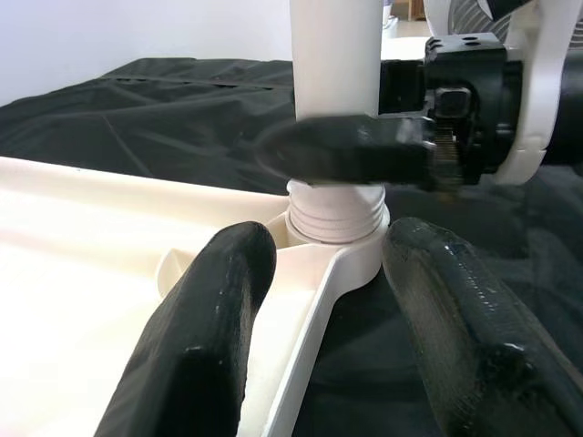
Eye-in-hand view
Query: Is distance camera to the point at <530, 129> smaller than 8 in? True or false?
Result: True
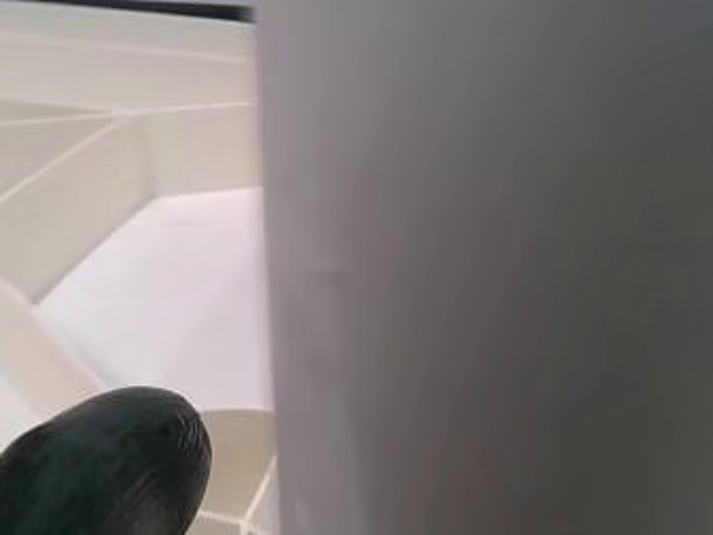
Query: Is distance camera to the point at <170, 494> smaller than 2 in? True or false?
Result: False
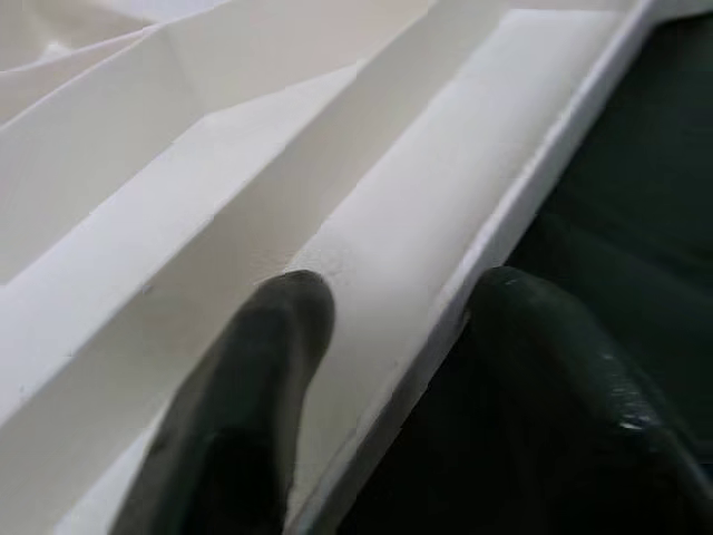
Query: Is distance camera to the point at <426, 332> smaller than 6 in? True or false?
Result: True
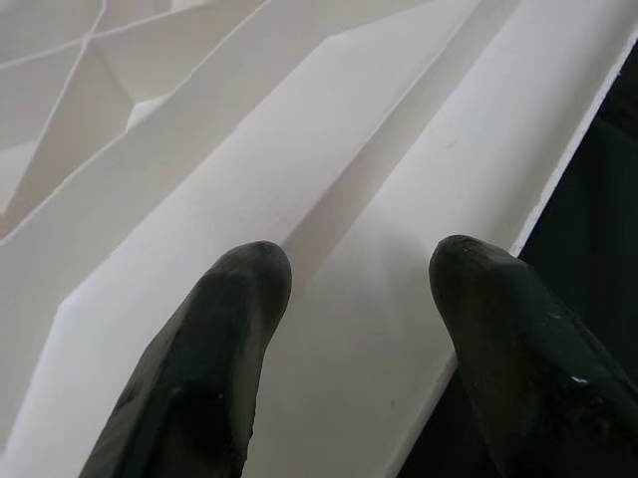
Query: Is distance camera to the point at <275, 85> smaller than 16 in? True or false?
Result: True
